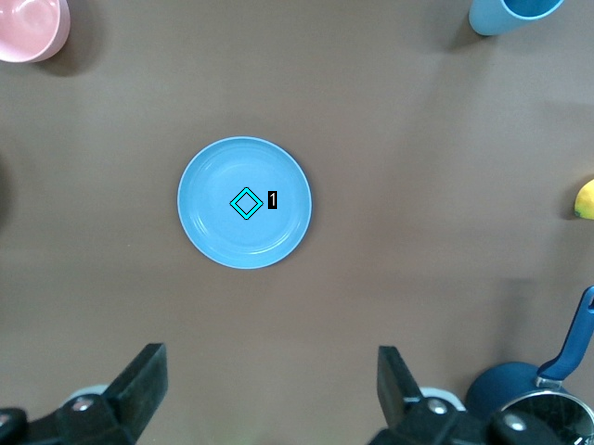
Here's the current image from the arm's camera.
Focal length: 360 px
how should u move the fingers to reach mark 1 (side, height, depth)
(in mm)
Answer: 67 mm left; 46 mm up; 397 mm forward
